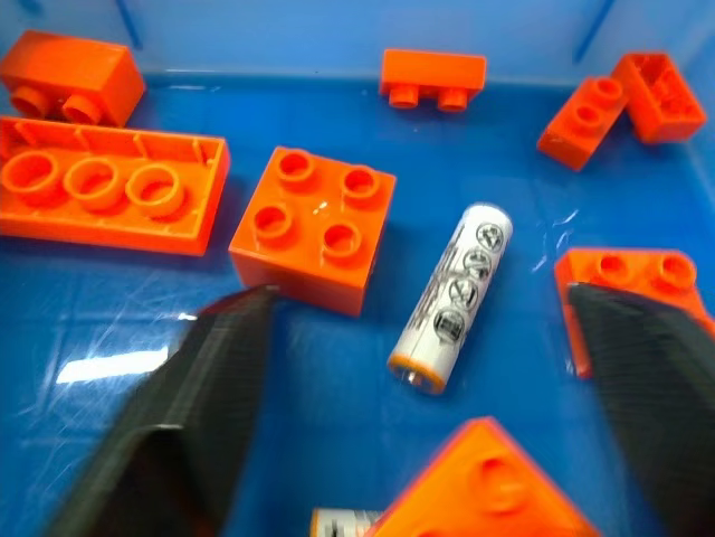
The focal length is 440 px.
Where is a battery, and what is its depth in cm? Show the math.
Position in the image: (422, 358)
Edge pixels: (429, 283), (477, 307)
Size in pixels = √((477 - 429)² + (307 - 283)²) = 54 px
Real size ≈ 1.3 cm
Distance = focal length × real size / size in pixels = 440 × 1.3 / 54 = 10.6 cm
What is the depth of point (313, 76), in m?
0.148
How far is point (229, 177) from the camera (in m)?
0.125
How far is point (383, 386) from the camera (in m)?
0.103
